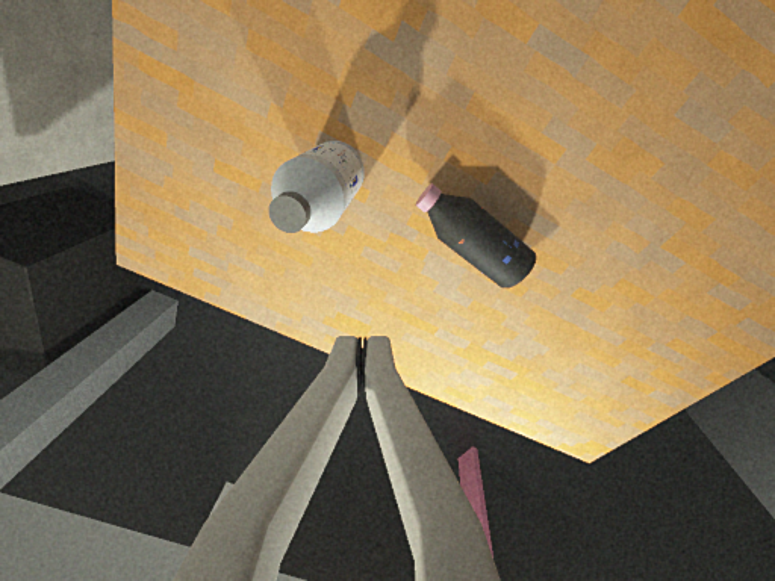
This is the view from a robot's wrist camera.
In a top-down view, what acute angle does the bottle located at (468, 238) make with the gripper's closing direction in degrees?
36 deg
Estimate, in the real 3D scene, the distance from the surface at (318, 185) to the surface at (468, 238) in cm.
17.4 cm
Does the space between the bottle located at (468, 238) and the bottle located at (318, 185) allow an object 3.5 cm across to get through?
yes
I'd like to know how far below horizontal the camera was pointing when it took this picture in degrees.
57 deg
